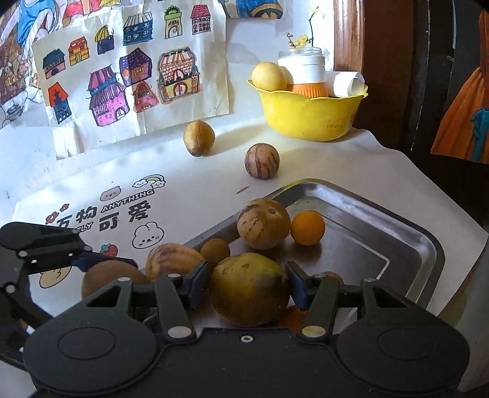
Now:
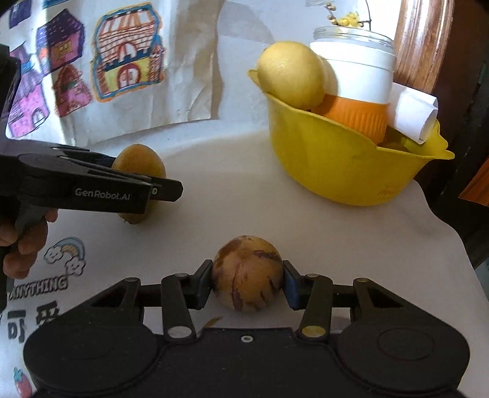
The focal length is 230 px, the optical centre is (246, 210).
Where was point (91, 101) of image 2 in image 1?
[157, 103]
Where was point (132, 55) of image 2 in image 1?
[181, 77]
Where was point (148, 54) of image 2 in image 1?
[190, 76]
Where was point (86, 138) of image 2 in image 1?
[153, 126]
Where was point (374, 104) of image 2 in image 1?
[315, 83]
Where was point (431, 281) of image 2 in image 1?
[379, 173]
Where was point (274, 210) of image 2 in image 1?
hidden
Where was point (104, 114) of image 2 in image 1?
[165, 111]
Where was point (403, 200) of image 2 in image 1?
[357, 140]
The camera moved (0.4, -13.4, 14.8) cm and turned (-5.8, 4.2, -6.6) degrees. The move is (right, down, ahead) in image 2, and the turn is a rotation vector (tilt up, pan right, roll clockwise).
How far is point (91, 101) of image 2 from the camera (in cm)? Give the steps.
Match in image 1: (157, 103)
Lens distortion: too large to triangulate
Depth ~ 18.4 cm
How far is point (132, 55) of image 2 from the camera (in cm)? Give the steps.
Match in image 1: (181, 77)
Lens distortion: too large to triangulate
Depth ~ 17.4 cm
